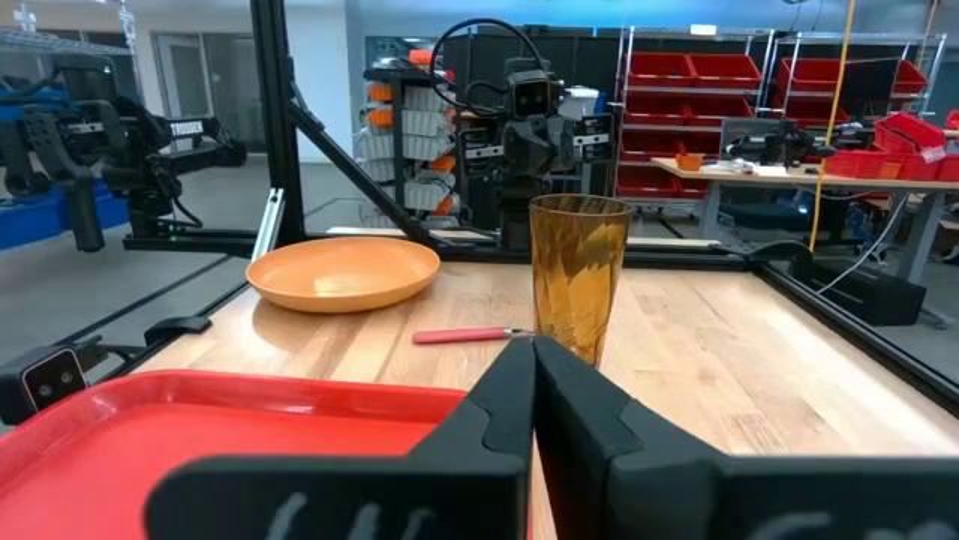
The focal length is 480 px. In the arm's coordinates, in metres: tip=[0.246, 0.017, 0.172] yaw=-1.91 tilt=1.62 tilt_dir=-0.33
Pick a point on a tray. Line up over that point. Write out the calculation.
Tray: at (87, 456)
Going straight down, the gripper lands: below the picture
Offset right in the picture: about -0.279 m
Offset up in the picture: about 0.173 m
Picture right, in the arm's axes = (cos(yaw), sin(yaw)) = (cos(-1.91), sin(-1.91)) = (-0.333, -0.943)
Picture up, in the arm's axes = (-sin(yaw), cos(yaw)) = (0.943, -0.333)
Move = offset right * picture right + offset up * picture up = -0.279 * (-0.333, -0.943) + 0.173 * (0.943, -0.333) = (0.256, 0.205) m
Goal = tip + move = (0.246, 0.017) + (0.256, 0.205) = (0.502, 0.222) m
Distance to move = sqrt(0.256^2 + 0.205^2) = 0.328 m
Lined up before moving (within 0.02 m)? 0.328 >= 0.02, so no
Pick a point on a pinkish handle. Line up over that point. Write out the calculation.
Pinkish handle: at (468, 335)
Going straight down, the gripper lands: below the picture
Offset right in the picture: about -0.025 m
Offset up in the picture: about 0.365 m
Picture right, in the arm's axes = (cos(yaw), sin(yaw)) = (cos(-1.91), sin(-1.91)) = (-0.333, -0.943)
Picture up, in the arm's axes = (-sin(yaw), cos(yaw)) = (0.943, -0.333)
Move = offset right * picture right + offset up * picture up = -0.025 * (-0.333, -0.943) + 0.365 * (0.943, -0.333) = (0.353, -0.098) m
Goal = tip + move = (0.246, 0.017) + (0.353, -0.098) = (0.599, -0.081) m
Distance to move = sqrt(0.353^2 + (-0.098)^2) = 0.366 m
Lined up before moving (within 0.02 m)? 0.366 >= 0.02, so no
